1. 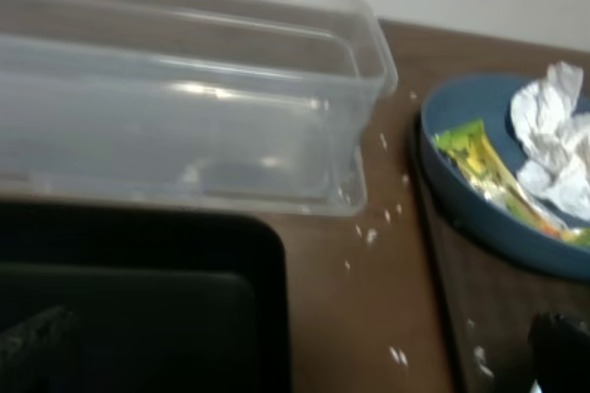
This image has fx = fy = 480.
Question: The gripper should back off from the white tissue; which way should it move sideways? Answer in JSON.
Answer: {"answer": "left"}

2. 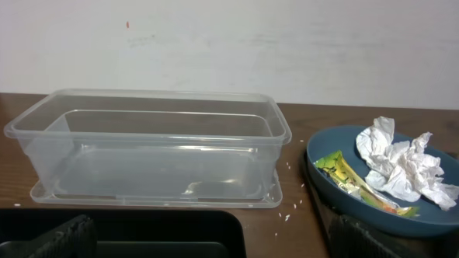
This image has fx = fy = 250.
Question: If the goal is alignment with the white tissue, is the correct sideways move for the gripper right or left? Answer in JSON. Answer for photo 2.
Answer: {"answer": "right"}

